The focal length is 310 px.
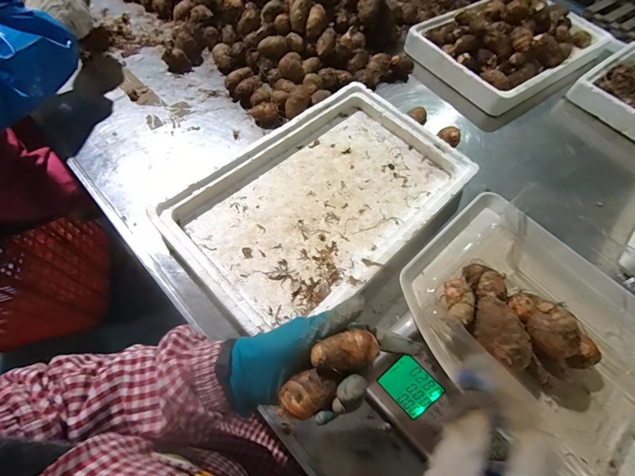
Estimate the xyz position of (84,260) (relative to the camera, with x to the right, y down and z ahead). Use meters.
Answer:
(-0.822, 0.080, 1.096)

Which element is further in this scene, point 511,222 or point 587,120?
point 587,120

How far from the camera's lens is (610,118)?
2.300ft

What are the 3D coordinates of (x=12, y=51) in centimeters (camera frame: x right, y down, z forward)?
(-47.2, -28.9, 48.1)

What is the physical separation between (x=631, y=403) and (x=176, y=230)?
1.830 ft

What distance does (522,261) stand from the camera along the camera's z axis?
1.242 ft

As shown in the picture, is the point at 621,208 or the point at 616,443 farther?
the point at 621,208

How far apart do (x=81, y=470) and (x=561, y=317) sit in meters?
0.382

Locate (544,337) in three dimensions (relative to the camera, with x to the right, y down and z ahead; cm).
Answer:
(20.3, 8.9, 27.9)

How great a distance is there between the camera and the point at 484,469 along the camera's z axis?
0.181 metres

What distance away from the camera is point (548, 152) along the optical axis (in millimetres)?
645

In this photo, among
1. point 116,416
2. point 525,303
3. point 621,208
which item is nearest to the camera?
point 116,416

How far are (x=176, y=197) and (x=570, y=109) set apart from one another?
0.897 m

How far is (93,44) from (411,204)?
0.783 m

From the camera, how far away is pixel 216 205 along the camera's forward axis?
494mm

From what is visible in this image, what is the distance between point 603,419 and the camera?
0.304 meters

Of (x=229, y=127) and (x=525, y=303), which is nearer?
(x=525, y=303)

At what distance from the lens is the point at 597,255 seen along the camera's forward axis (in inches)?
20.85

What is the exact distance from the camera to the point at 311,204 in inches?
20.06

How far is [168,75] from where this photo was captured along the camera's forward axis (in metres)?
0.668

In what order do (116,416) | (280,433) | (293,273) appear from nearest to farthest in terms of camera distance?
(116,416), (280,433), (293,273)

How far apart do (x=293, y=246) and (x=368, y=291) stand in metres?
0.130

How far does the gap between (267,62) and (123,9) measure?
45.6 cm
